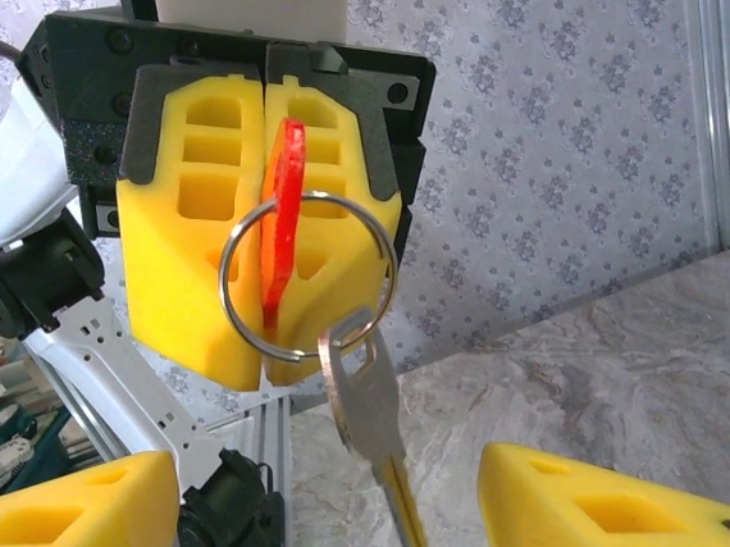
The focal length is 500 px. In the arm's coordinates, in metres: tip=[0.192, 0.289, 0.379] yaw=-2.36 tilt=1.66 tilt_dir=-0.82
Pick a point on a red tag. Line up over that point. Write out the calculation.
Red tag: at (287, 162)
Going straight down, the gripper lands at: (327, 470)
Error right in the picture ~ 0.016 m (measured in the arm's xy plane; from this camera angle, the point appears left of the landing spot)
Error up in the picture ~ -0.015 m (measured in the arm's xy plane; from this camera angle, the point appears above the landing spot)
Picture right, in the arm's axes = (cos(yaw), sin(yaw)) = (cos(-2.36), sin(-2.36)) = (-0.710, -0.704)
Picture up, in the arm's axes = (-sin(yaw), cos(yaw)) = (0.704, -0.710)
Move = error right * picture right + error up * picture up = 0.016 * (-0.710, -0.704) + (-0.015) * (0.704, -0.710) = (-0.022, -0.001) m
New position = tip + move = (0.192, 0.289) + (-0.022, -0.001) = (0.170, 0.288) m
Length of the move = sqrt((-0.022)**2 + (-0.001)**2) = 0.022 m
Lined up before moving (within 0.02 m)? 0.022 >= 0.02, so no
